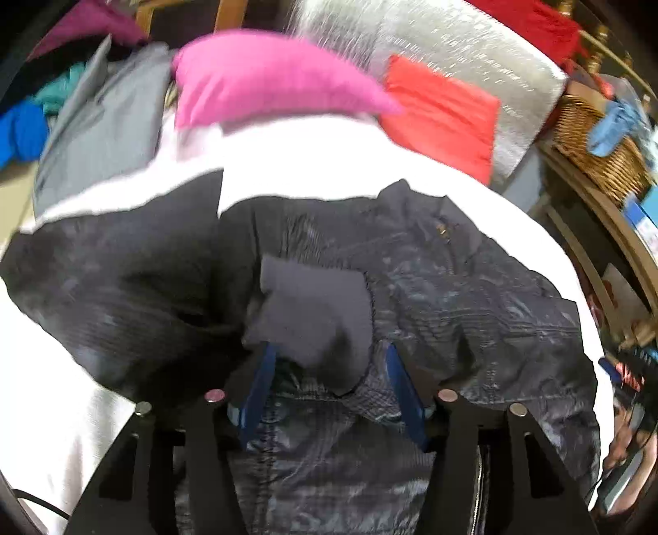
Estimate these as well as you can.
distance camera the dark jacket near (372, 286)
Reply in plain English.
The dark jacket near (372, 286) sits about 21.1 cm away.
Range to the spot at pixel (310, 149)? Reply in plain English.
I'd say 39.6 cm.
How much distance lies between the spot at pixel (426, 96) and the dark jacket near (372, 286), point to point? Reply in plain English.
approx 71.4 cm
Judging by depth only, is the spot at pixel (468, 303) nearer to the viewer than the spot at pixel (426, 96)? Yes or no?
yes
What's the distance from my viewpoint to the spot at pixel (313, 173)? Reply in plain English.
That's 37.2 cm.
